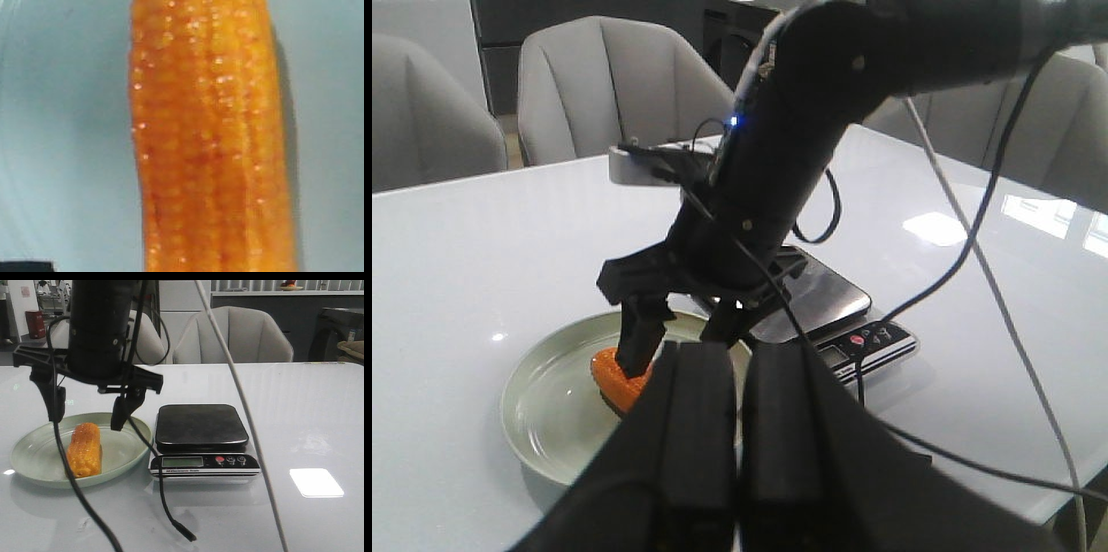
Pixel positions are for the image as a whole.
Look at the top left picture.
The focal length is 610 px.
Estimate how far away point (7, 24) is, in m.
0.197
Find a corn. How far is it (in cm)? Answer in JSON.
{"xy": [215, 186], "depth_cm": 15.3}
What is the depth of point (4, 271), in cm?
10.4
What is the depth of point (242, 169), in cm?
15.3
